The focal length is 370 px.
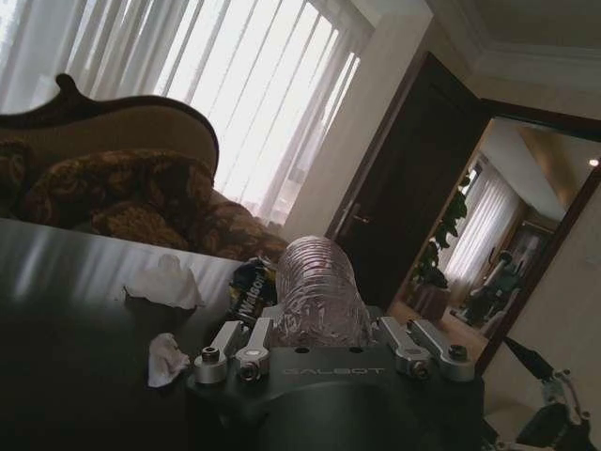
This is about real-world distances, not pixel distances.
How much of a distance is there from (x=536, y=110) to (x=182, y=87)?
7.537ft

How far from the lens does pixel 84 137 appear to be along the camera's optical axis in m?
1.570

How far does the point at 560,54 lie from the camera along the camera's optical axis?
2323 millimetres

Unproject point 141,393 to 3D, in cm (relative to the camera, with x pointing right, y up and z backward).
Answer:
(-14.8, -15.3, -34.1)

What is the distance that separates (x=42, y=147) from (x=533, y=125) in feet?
8.959

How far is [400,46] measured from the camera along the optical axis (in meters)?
2.343

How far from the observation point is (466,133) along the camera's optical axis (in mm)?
2567

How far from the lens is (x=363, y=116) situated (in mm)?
2442

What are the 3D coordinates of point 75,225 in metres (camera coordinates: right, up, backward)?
(-0.866, 0.012, -1.417)

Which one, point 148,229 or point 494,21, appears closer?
point 148,229

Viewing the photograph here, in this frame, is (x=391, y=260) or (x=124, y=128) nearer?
(x=124, y=128)

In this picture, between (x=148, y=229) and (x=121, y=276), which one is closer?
(x=121, y=276)

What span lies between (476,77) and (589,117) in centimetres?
81.1

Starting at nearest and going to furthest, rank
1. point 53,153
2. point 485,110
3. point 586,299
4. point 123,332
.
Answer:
point 123,332, point 53,153, point 586,299, point 485,110

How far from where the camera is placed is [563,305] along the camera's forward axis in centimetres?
196.3

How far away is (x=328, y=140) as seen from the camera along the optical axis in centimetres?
262.8

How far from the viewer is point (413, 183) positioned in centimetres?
250.4

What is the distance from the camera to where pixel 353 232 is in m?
2.419

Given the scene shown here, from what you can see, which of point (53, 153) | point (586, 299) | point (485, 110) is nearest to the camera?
point (53, 153)

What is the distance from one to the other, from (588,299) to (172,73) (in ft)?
8.862

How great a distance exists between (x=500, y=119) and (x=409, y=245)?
1.090m

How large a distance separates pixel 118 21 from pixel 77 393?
89.62 inches

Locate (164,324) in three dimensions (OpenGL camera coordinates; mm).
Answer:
(-171, -120, -464)
